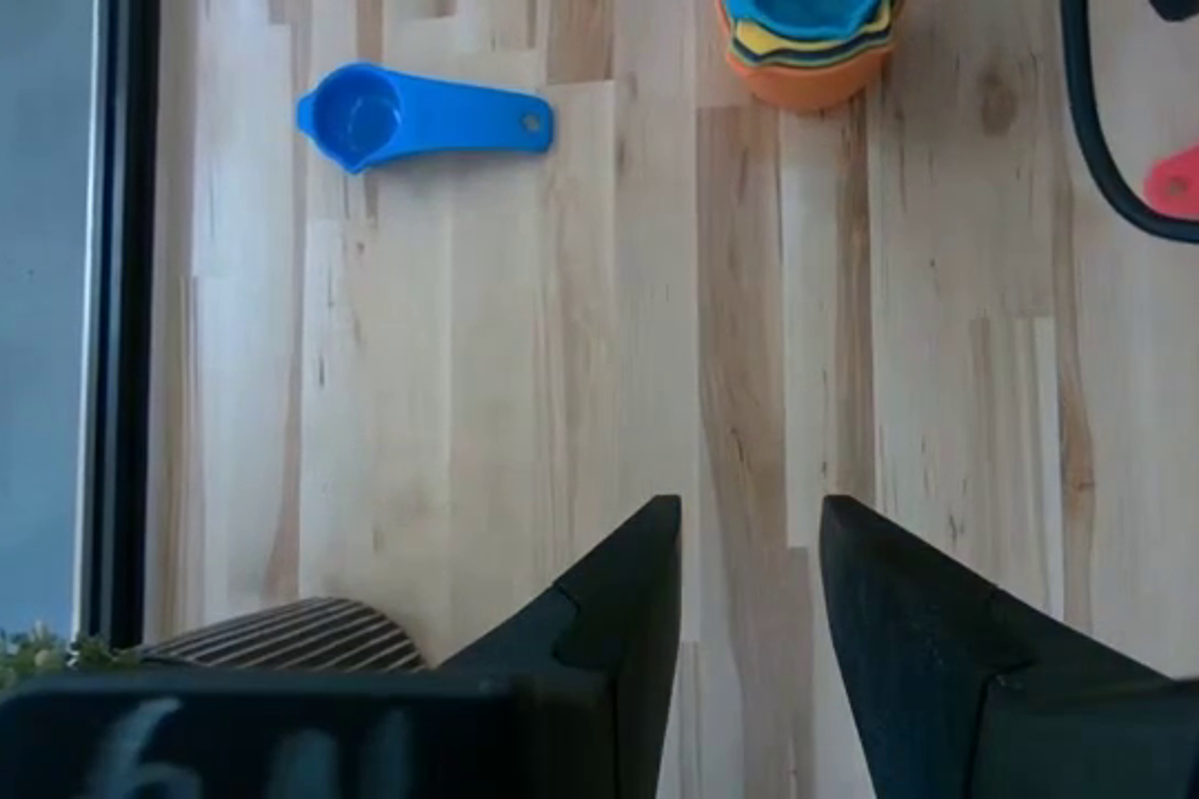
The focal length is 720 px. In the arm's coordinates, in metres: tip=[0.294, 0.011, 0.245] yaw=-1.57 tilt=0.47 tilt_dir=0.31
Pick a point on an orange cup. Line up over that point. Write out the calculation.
Orange cup: at (802, 89)
Going straight down, the gripper lands at: (796, 492)
Error right in the picture ≈ 0.008 m
Error up in the picture ≈ 0.191 m
Picture right, in the arm's axes = (cos(yaw), sin(yaw)) = (cos(-1.57), sin(-1.57)) = (0.001, -1.000)
Picture up, in the arm's axes = (-sin(yaw), cos(yaw)) = (1.000, 0.001)
Move = error right × picture right + error up × picture up = 0.008 × (0.001, -1.000) + 0.191 × (1.000, 0.001) = (0.191, -0.008) m
New position = tip + move = (0.294, 0.011) + (0.191, -0.008) = (0.485, 0.003) m
Distance to move = √(0.191² + (-0.008)²) = 0.191 m
Already lined up (within 0.02 m)? 0.191 ≥ 0.02, so no
